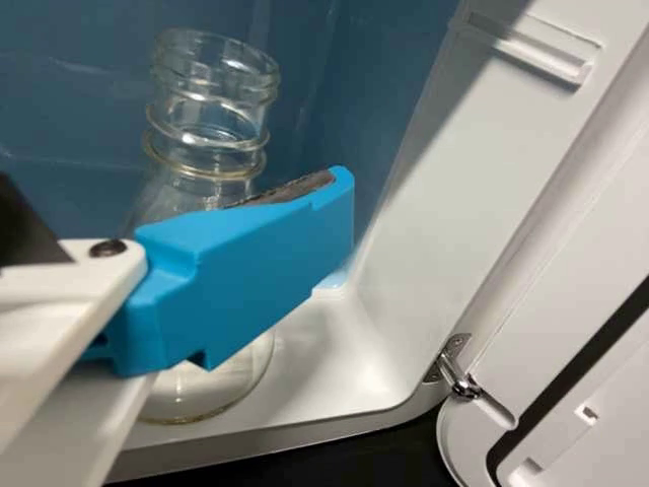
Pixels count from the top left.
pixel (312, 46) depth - 28 cm.
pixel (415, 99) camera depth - 20 cm.
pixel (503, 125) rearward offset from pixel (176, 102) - 5 cm.
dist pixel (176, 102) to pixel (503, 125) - 11 cm.
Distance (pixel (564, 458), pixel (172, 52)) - 20 cm.
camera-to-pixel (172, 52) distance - 12 cm.
